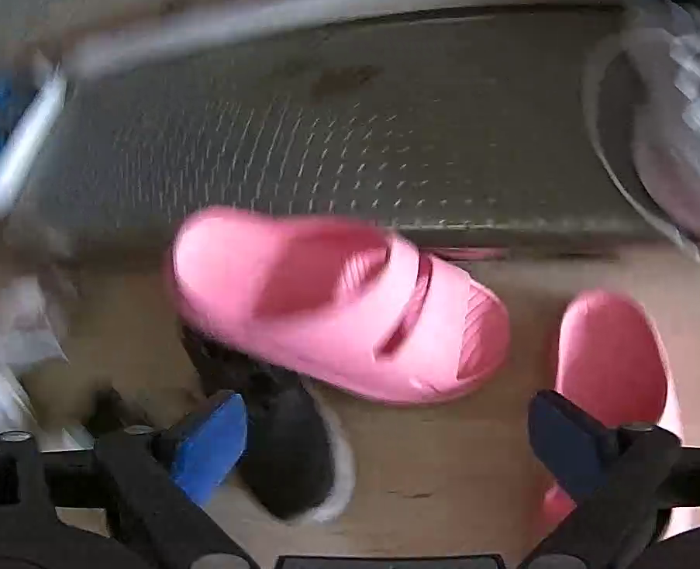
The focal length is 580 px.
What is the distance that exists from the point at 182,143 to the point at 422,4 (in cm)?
29.0

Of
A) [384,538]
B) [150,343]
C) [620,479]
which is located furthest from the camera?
[150,343]

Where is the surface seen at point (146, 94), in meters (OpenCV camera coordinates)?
(-0.239, -0.216, 0.609)

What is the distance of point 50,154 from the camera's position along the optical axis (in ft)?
2.03

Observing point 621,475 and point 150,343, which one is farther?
point 150,343

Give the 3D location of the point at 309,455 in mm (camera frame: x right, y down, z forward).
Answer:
(-27, 109, 354)

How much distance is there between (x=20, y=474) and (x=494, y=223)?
0.39m

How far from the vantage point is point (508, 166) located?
0.43m

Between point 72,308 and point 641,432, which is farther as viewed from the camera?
point 72,308

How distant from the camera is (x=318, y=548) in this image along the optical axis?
1.255 feet

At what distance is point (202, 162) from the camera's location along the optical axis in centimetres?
52.8

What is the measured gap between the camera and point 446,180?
17.41 inches

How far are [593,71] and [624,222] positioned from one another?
0.16 meters

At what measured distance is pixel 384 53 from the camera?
0.53 metres

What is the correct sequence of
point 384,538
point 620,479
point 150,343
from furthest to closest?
point 150,343 > point 384,538 > point 620,479

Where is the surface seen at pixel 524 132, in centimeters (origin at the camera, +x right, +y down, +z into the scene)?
(14.2, -12.4, 44.1)

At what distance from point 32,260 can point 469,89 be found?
0.53 metres

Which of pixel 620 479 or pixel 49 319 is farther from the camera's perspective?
pixel 49 319

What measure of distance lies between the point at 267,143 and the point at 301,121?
0.04 metres

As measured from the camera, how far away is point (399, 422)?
16.24 inches

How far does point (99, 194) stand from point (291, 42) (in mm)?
260

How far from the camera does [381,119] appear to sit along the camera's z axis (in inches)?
19.24

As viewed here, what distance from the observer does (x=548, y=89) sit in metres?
0.45
